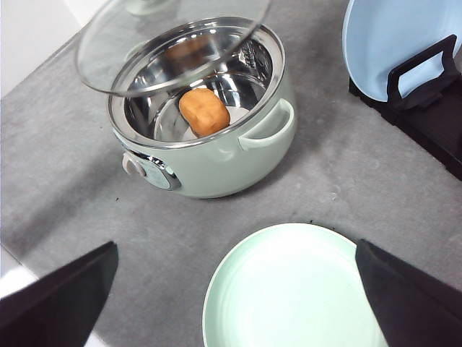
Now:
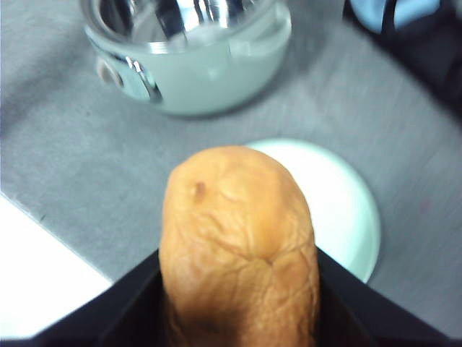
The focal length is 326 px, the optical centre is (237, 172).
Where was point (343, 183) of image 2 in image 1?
hidden
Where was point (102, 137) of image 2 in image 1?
[128, 221]
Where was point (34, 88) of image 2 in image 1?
[71, 177]
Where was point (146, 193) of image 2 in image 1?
[168, 277]
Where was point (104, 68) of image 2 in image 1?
[129, 163]
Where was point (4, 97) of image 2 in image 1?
[44, 186]
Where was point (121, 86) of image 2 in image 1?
[145, 176]
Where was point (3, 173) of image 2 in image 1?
[40, 259]
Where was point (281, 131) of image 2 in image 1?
[296, 208]
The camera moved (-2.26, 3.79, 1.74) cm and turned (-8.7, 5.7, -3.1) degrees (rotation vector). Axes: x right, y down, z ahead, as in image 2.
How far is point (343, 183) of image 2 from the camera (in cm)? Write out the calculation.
In image 1: hidden, so can't triangulate
Estimated depth ≈ 36.3 cm
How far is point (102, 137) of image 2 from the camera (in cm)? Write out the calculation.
In image 1: (128, 221)
Lens distortion: small
Corrected for the turn = (128, 221) rotated by (8.7, -5.7, 3.1) degrees = (91, 165)
Parallax in y = 165 − 137 = 28 px
Pixels from centre = 165 − 172 = -7 px
Depth = (focal length × move down − pixels from centre × move ahead) ÷ parallax = (326 × 3.79 − (-7) × 1.74) ÷ 28 = (1235.54 − (-12.18)) ÷ 28 = 1247.72 ÷ 28 = 44.6 cm
